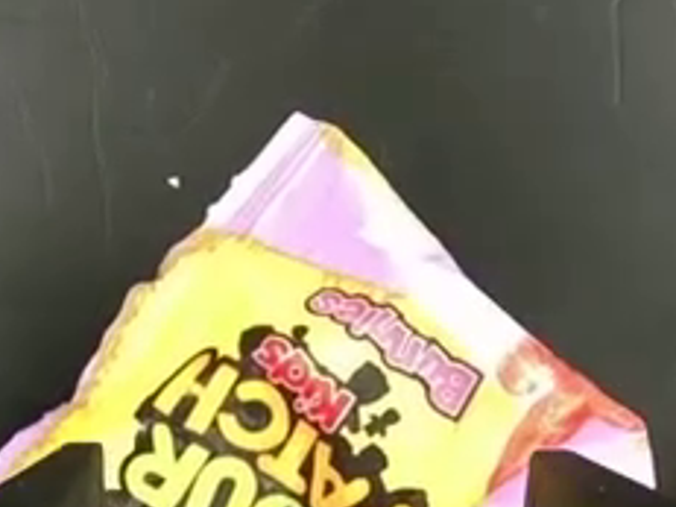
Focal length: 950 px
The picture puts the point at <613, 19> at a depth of 15.5 cm.
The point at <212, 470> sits 11.3 cm from the camera.
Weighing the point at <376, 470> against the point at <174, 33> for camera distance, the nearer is the point at <376, 470>.
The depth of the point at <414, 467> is 11.0 cm.
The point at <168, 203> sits 13.6 cm from the camera.
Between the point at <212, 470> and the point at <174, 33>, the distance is 6.4 cm.
